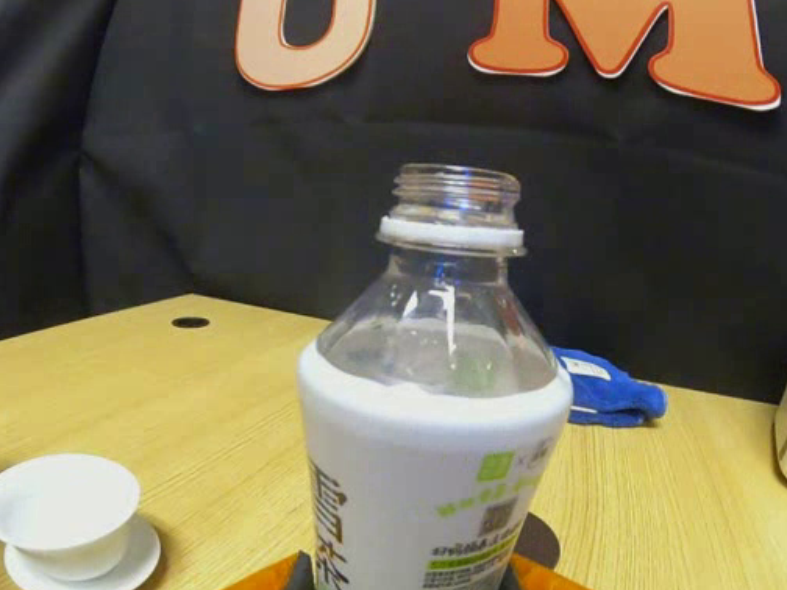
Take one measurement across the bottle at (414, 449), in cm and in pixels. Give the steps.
True size ~ 4.9 cm
Opposite edges: (310, 455), (556, 443)
Size in pixels = sqrt((556 - 310)**2 + (455 - 443)**2) = 246 px
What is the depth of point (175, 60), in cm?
59.2
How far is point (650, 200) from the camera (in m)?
0.467
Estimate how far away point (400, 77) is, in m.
0.524
